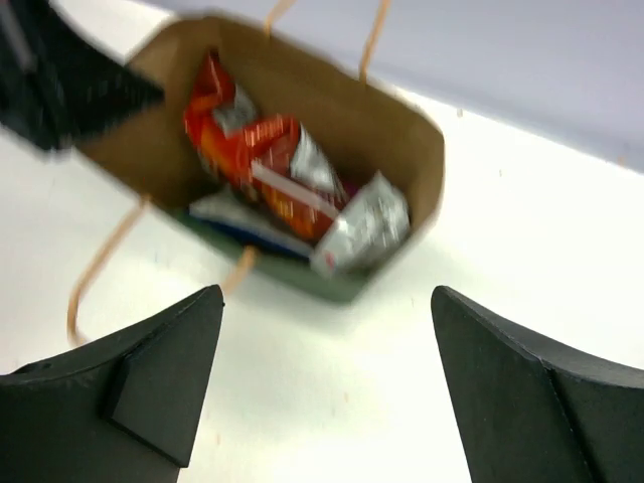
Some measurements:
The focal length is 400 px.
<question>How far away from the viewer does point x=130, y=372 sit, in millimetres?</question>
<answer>80</answer>
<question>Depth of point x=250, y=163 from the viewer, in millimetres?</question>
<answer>274</answer>
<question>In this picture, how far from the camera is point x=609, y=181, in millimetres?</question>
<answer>517</answer>
